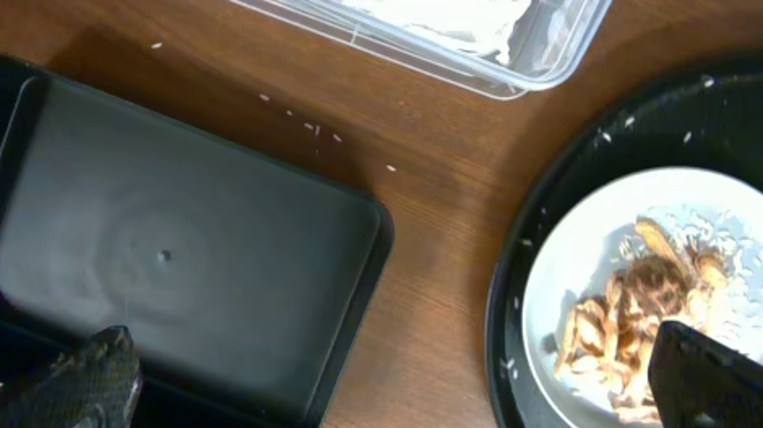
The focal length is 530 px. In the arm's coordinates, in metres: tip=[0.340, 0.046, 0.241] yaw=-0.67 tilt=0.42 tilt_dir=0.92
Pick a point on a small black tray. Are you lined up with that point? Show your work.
Small black tray: at (99, 219)
Where the gripper would land: (400, 204)
Error right in the picture ≈ -0.199 m
Error up in the picture ≈ -0.013 m
Picture right, in the arm's axes = (cos(yaw), sin(yaw)) = (cos(-0.67), sin(-0.67)) = (0.784, -0.621)
Picture up, in the arm's axes = (-sin(yaw), cos(yaw)) = (0.621, 0.784)
Move = error right × picture right + error up × picture up = -0.199 × (0.784, -0.621) + (-0.013) × (0.621, 0.784) = (-0.164, 0.113) m
New position = tip + move = (0.340, 0.046) + (-0.164, 0.113) = (0.176, 0.159) m
Length of the move = √((-0.164)² + 0.113²) = 0.199 m
Lined up (within 0.02 m)? 0.199 ≥ 0.02, so no
